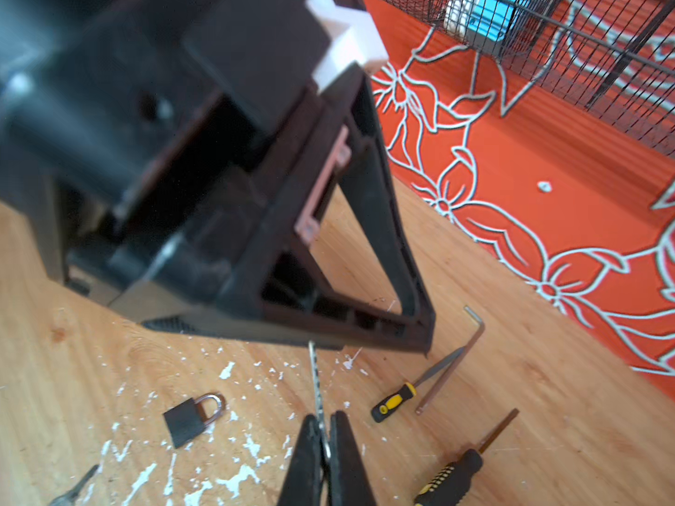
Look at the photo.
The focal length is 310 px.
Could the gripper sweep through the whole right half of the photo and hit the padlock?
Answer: no
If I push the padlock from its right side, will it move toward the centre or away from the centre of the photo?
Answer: away from the centre
